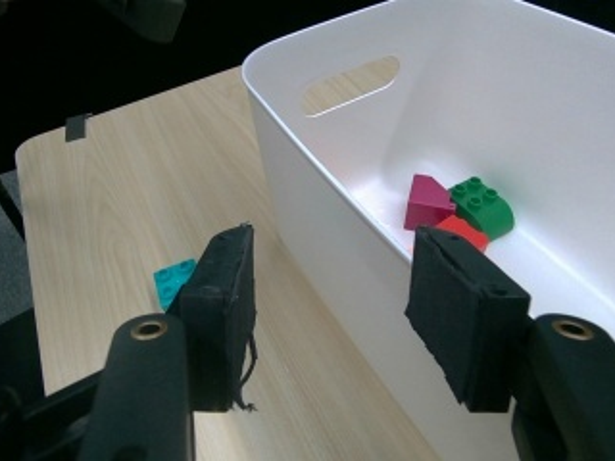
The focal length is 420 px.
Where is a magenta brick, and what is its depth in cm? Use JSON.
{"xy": [431, 206], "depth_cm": 30.1}
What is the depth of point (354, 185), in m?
0.352
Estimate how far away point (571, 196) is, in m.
0.277
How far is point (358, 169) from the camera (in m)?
0.349
